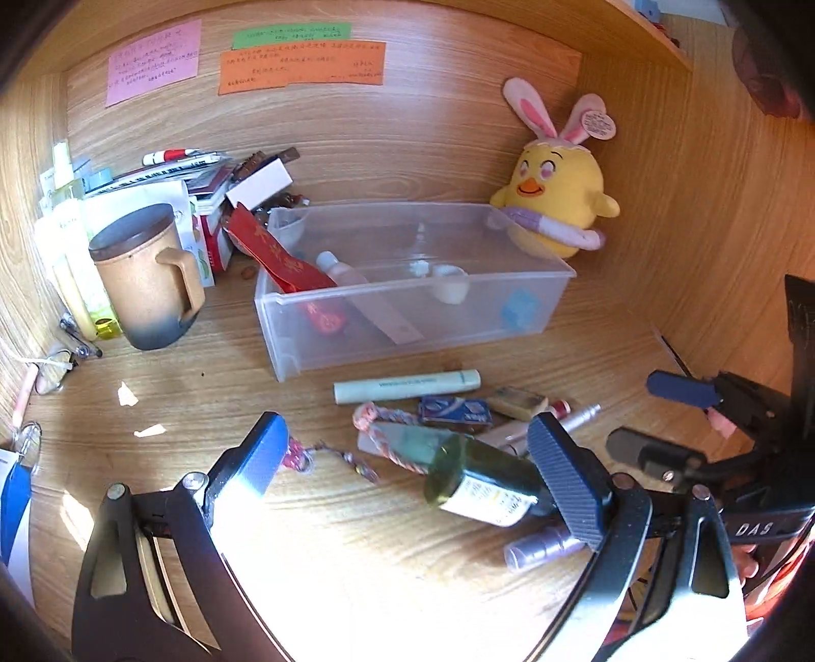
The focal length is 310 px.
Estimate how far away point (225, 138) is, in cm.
29.2
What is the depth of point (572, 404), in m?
0.229
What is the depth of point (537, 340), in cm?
28.5
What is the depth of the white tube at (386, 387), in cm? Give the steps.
Actual span ≈ 10.6 cm
Opposite edges: (334, 393), (480, 379)
Span in pixels = √((480 − 334)² + (393 − 379)²) = 147 px
Depth = focal length × actual span ÷ span in pixels = 310 × 10.6 ÷ 147 = 22.4 cm
